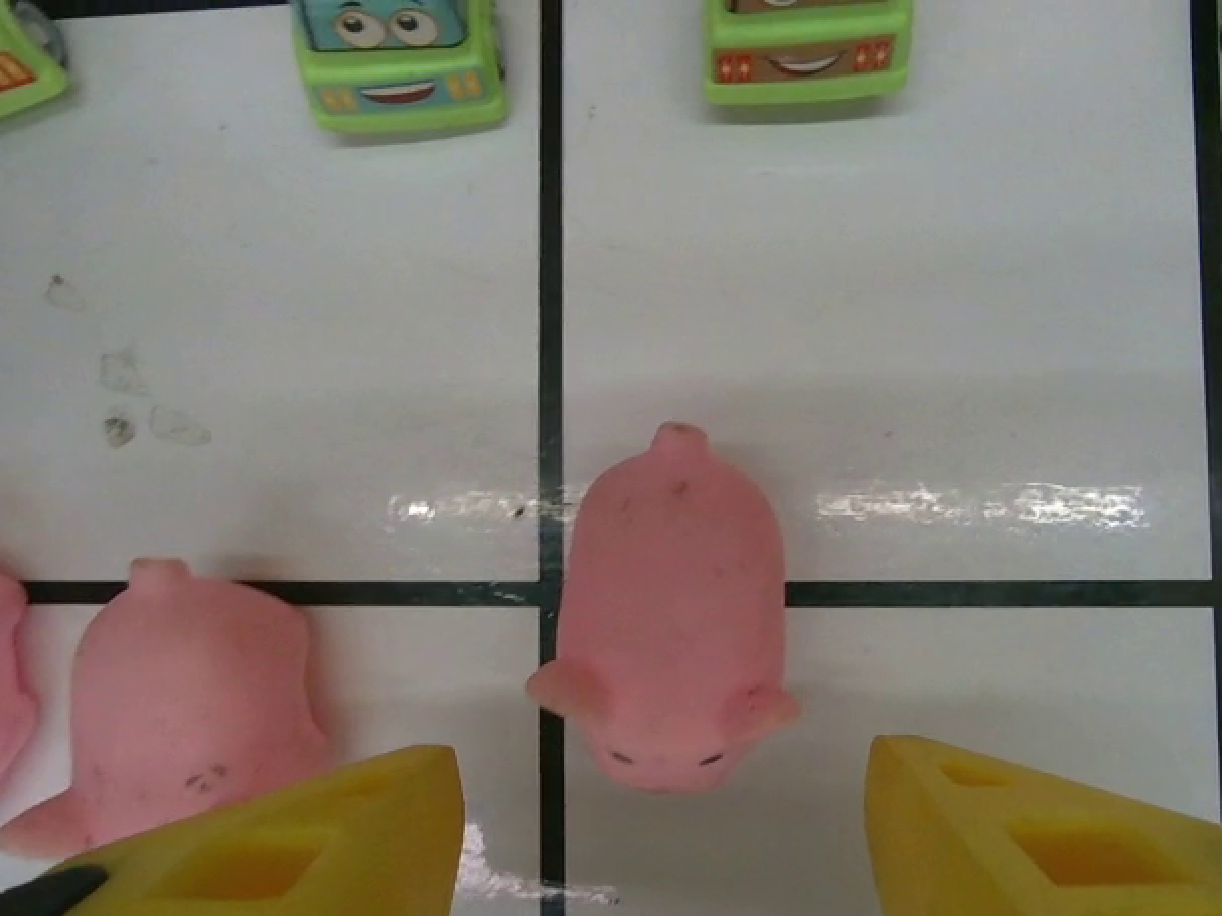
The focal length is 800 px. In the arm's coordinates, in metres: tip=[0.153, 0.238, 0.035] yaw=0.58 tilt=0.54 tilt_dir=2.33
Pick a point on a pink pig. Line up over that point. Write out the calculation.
Pink pig: at (671, 604)
Going straight down, the gripper lands at: (666, 770)
Error right in the picture ≈ 0.001 m
Error up in the picture ≈ 0.021 m
Picture right, in the arm's axes = (cos(yaw), sin(yaw)) = (cos(0.58), sin(0.58)) = (0.836, 0.548)
Picture up, in the arm's axes = (-sin(yaw), cos(yaw)) = (-0.548, 0.836)
Move = error right · picture right + error up · picture up = 0.001 · (0.836, 0.548) + 0.021 · (-0.548, 0.836) = (-0.011, 0.018) m
Goal = tip + move = (0.153, 0.238) + (-0.011, 0.018) = (0.142, 0.256) m
Length of the move = √((-0.011)² + 0.018²) = 0.021 m
Lined up before the move (within 0.02 m)? 0.021 ≥ 0.02, so no
